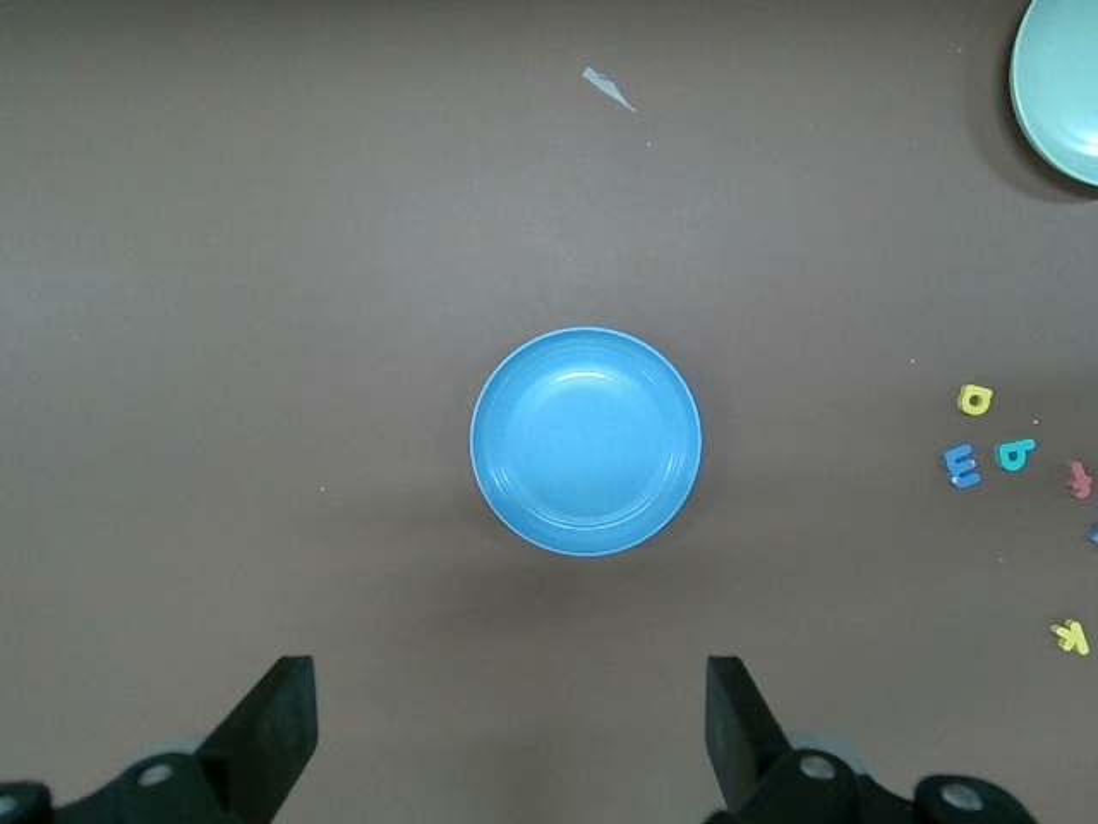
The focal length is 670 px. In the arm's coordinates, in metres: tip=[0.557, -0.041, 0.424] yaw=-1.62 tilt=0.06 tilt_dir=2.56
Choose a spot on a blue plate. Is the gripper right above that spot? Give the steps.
Blue plate: at (585, 433)
Where the gripper would land: (557, 424)
Gap right in the image ≈ 0.024 m
Gap up in the image ≈ -0.009 m
Image right, in the arm's axes = (cos(yaw), sin(yaw)) = (cos(-1.62), sin(-1.62)) = (-0.049, -0.999)
Image up, in the arm's axes = (-sin(yaw), cos(yaw)) = (0.999, -0.049)
Move = gap right · image right + gap up · image up = 0.024 · (-0.049, -0.999) + (-0.009) · (0.999, -0.049) = (-0.010, -0.024) m
New position = tip + move = (0.557, -0.041) + (-0.010, -0.024) = (0.547, -0.065) m
Distance to move = √((-0.010)² + (-0.024)²) = 0.026 m
Lined up (within 0.02 m)? 0.026 ≥ 0.02, so no
